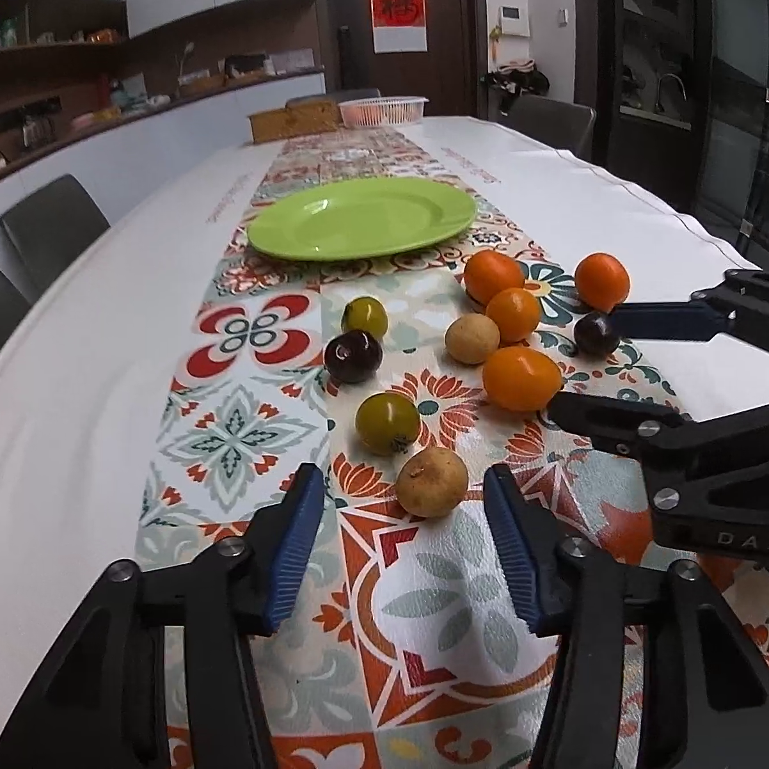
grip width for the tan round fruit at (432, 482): 2.8 centimetres
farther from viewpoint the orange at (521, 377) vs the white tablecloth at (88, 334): The white tablecloth
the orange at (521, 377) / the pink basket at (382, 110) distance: 104.4 centimetres
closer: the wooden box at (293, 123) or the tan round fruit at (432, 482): The tan round fruit
